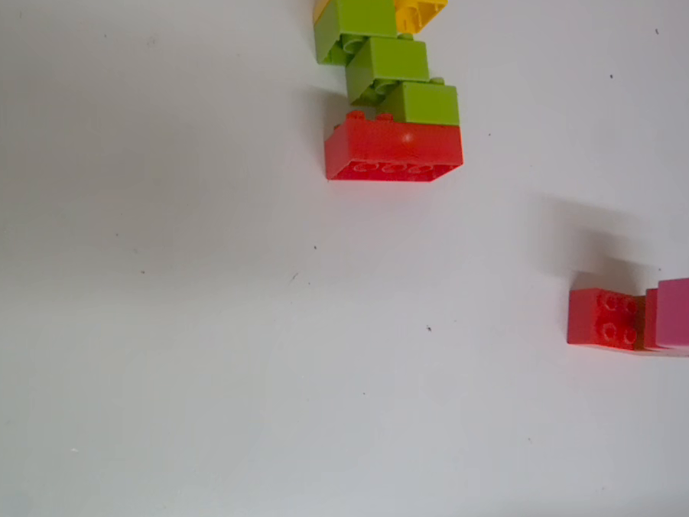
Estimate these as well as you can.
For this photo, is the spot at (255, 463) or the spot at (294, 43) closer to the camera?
the spot at (255, 463)

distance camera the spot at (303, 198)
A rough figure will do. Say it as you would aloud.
ten inches

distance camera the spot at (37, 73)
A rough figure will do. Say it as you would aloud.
nine inches

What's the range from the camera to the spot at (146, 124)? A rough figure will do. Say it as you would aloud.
nine inches

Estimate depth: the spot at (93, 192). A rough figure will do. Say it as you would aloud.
nine inches

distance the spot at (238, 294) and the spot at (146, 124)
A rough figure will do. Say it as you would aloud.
three inches

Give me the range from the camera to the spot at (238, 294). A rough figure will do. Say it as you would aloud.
ten inches

